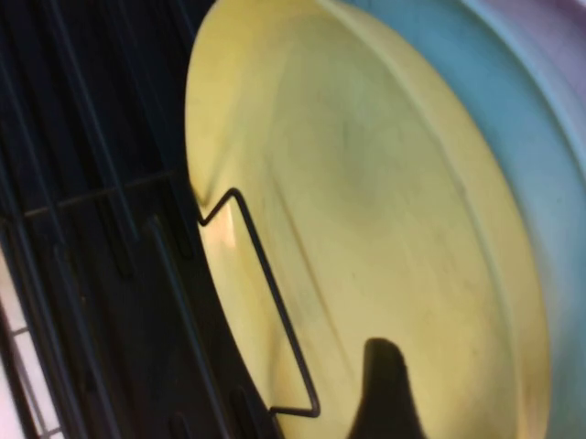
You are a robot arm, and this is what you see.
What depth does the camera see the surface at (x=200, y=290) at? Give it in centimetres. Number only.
30.5
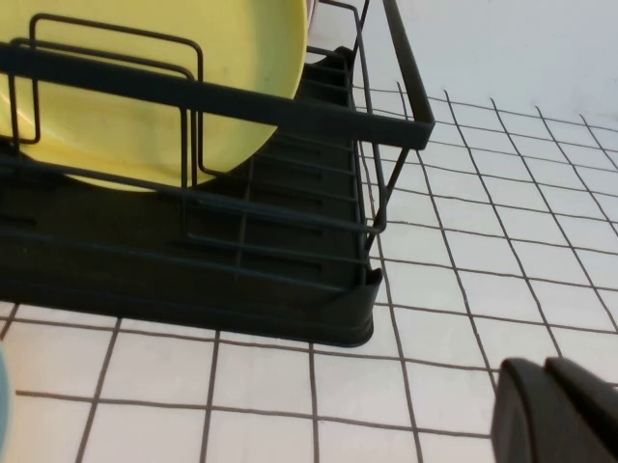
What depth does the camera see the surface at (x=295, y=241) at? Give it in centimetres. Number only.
37.1
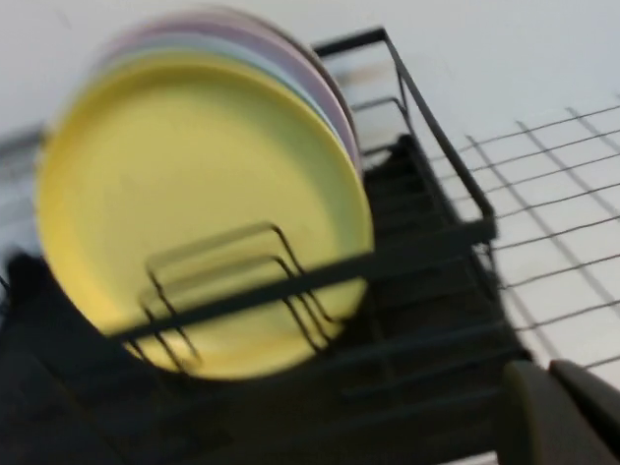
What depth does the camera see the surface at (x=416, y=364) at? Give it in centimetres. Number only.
36.6
